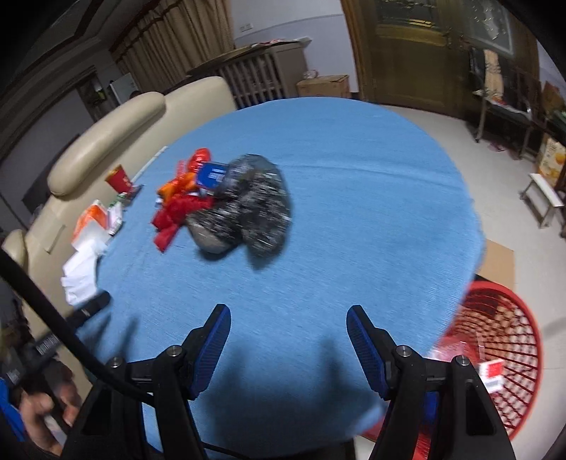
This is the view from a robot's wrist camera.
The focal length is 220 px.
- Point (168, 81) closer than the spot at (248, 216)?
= nope
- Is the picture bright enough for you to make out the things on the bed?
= Yes, the room is well lit and the things on the bed are easy to make out.
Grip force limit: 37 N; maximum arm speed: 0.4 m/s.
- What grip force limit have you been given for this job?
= My grip force limit is 37 N.
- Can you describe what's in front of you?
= I see a bed with a blue sheet and a cream headboard, a pile of dark, red and orange bags or packets on it, a red basket beside it, and black gripper fingers at the bottom of the view.
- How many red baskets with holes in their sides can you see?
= Just one
